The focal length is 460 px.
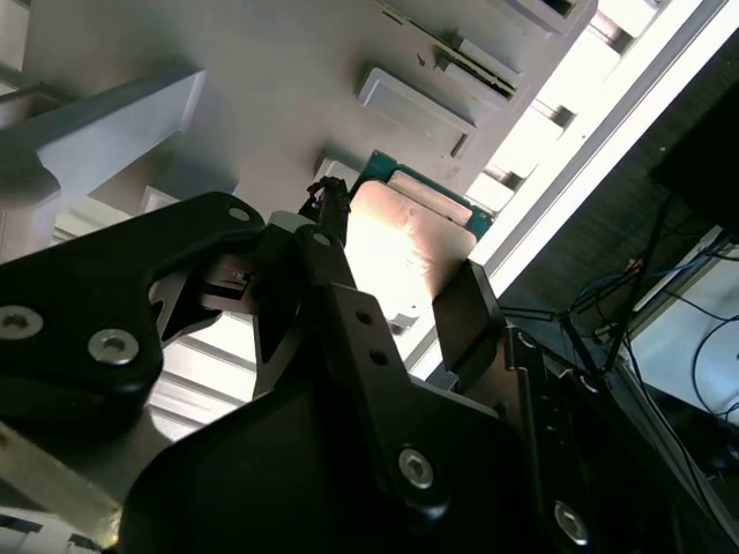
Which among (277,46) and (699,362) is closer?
(277,46)

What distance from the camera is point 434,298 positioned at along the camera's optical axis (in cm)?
15.9

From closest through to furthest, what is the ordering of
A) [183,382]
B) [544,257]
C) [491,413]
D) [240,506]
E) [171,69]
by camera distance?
1. [240,506]
2. [491,413]
3. [171,69]
4. [183,382]
5. [544,257]

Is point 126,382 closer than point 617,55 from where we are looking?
Yes

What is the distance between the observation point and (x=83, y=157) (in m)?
0.137

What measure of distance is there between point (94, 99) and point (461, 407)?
14.4 cm

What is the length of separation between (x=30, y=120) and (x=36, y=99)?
114mm

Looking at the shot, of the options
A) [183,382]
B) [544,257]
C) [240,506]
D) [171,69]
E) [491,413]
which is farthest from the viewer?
[544,257]

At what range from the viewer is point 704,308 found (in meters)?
1.162

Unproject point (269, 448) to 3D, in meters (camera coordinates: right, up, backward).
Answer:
(-0.014, -0.025, -0.066)

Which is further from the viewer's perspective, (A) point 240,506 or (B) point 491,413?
(B) point 491,413

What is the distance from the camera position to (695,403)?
1.366m

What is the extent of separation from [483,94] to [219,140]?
0.424 ft

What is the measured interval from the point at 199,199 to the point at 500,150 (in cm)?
17.7

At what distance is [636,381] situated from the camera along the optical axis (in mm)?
1098

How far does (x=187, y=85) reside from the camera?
205 mm

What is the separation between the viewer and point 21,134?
11.3 centimetres

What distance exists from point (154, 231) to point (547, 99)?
20.3 centimetres

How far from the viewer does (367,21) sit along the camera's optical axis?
20.1 cm

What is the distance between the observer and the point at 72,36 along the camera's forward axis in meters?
0.207

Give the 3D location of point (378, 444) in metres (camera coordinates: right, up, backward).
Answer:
(0.001, -0.024, -0.065)

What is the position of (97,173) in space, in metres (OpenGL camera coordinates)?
(-0.091, 0.034, -0.153)

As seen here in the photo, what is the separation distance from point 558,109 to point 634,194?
1.090 meters
